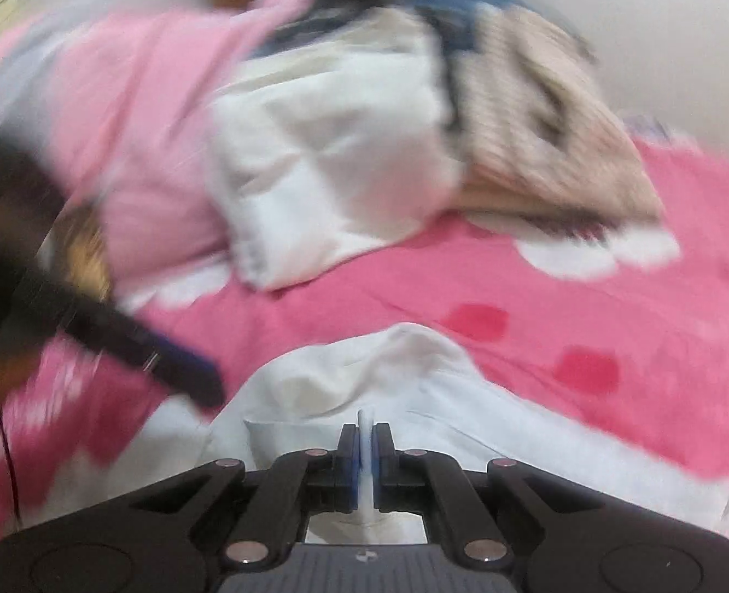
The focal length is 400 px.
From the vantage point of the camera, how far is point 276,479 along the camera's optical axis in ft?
0.26

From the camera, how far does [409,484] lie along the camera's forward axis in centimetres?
8.9

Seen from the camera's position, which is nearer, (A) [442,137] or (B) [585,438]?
(B) [585,438]

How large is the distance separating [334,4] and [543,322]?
44.4 cm

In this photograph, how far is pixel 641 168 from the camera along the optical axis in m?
0.36

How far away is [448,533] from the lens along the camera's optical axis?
0.06 metres

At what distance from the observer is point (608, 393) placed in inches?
8.17

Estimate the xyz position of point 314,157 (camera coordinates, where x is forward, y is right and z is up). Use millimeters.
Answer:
(366, -46, 129)

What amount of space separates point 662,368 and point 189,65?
0.59m

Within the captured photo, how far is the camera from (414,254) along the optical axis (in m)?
0.35

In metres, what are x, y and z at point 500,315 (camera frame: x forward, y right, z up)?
(0.280, 0.096, -0.012)

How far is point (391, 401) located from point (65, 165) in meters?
0.45

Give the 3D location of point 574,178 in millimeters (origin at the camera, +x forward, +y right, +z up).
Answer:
(339, 195, 115)

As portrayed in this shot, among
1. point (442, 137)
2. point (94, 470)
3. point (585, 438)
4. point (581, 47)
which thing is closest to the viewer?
point (585, 438)

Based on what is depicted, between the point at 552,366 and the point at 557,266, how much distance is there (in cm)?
11.6

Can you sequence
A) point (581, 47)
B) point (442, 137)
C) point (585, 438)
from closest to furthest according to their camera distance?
point (585, 438) < point (442, 137) < point (581, 47)

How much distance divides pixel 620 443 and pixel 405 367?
0.408ft

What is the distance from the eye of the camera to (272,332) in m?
0.29

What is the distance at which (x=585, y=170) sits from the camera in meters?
0.34

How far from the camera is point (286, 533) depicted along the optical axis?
5.9cm

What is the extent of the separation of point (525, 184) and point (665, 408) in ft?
0.77

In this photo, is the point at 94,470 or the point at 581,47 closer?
the point at 94,470

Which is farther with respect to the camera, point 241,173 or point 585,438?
point 241,173
